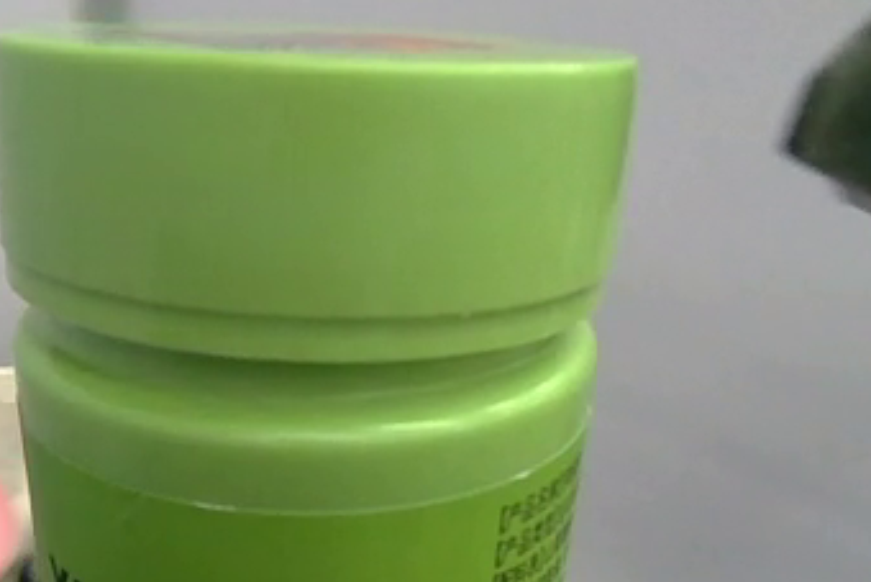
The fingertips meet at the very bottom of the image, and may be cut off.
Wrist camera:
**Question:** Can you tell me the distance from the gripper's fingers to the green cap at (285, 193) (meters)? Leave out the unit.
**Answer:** 0.095

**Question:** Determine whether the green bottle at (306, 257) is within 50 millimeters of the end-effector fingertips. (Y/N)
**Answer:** N

